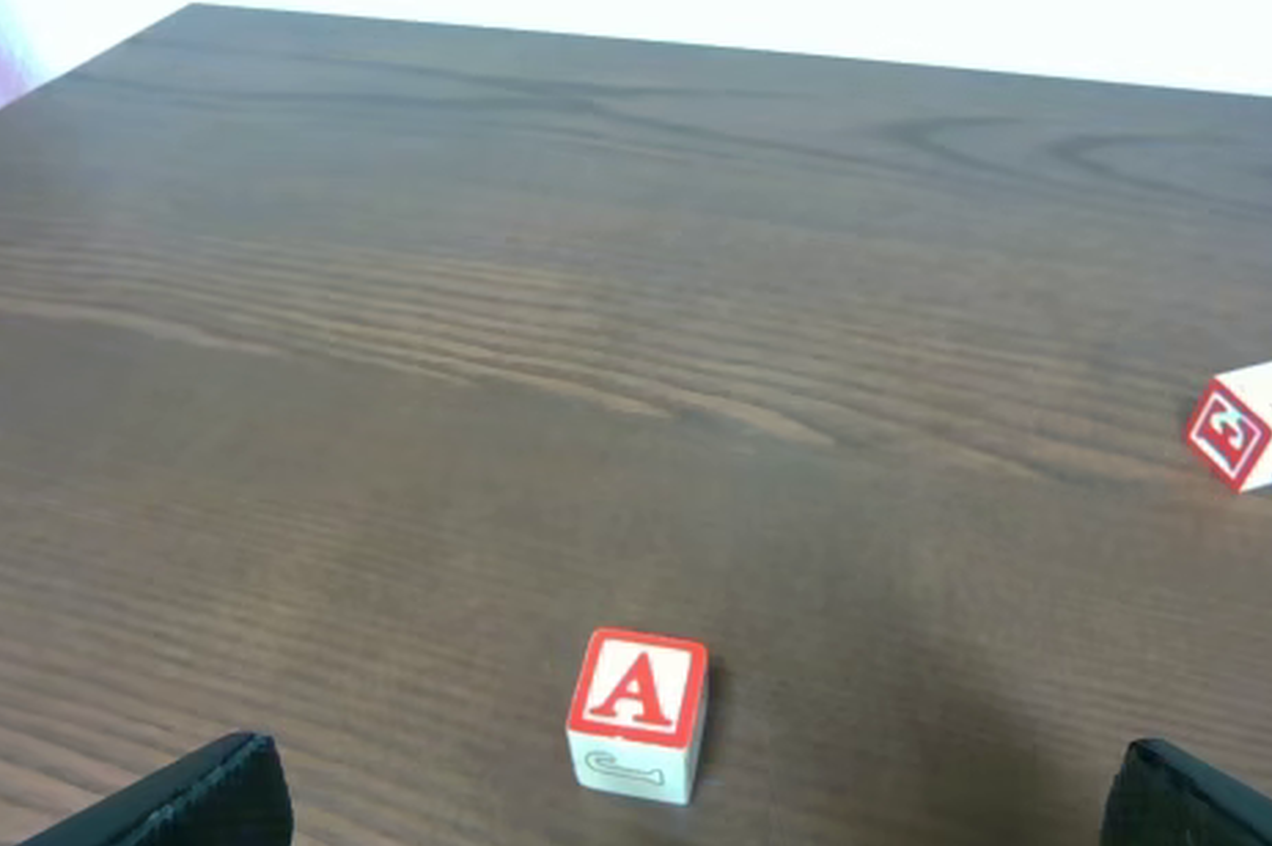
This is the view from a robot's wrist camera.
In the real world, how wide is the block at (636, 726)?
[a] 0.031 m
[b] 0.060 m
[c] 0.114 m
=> [a] 0.031 m
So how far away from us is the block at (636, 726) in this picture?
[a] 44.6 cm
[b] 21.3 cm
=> [b] 21.3 cm
